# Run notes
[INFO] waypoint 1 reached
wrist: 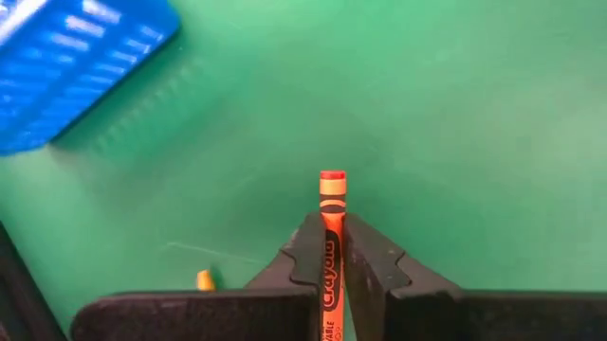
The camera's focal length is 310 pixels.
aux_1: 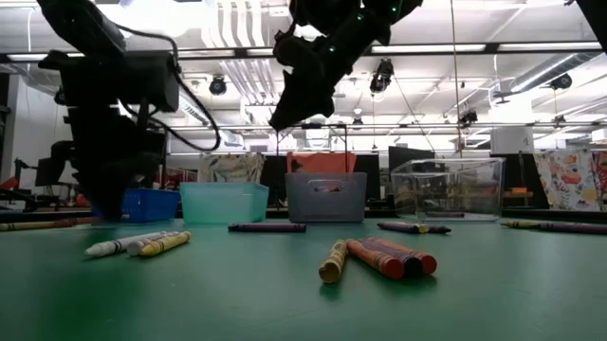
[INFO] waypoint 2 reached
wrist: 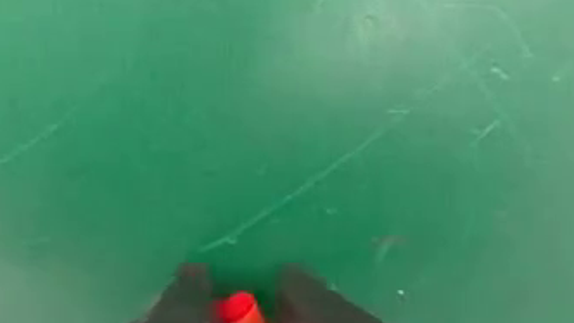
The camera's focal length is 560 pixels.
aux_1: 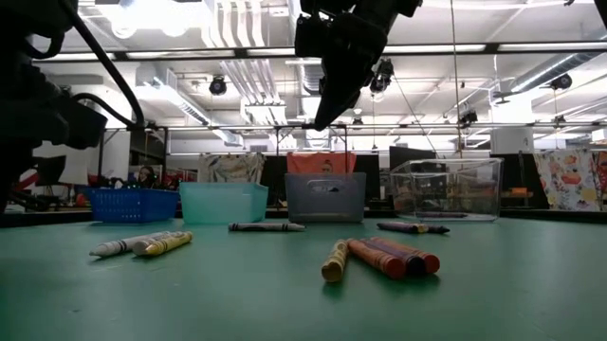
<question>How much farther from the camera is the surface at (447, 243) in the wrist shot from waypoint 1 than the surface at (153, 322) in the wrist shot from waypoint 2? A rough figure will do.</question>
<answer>4 cm</answer>
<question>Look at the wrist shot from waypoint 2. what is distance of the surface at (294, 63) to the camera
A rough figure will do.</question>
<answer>10 cm</answer>
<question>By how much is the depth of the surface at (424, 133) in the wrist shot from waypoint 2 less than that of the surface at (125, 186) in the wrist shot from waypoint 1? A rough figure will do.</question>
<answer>3 cm</answer>
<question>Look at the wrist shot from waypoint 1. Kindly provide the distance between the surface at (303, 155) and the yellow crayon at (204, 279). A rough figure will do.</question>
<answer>7 cm</answer>
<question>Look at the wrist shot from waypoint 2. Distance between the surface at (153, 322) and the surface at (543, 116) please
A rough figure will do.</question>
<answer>7 cm</answer>
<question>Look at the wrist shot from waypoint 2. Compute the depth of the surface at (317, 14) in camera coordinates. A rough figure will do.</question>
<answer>9 cm</answer>
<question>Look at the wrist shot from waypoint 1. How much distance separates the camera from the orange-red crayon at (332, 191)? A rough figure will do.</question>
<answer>10 cm</answer>
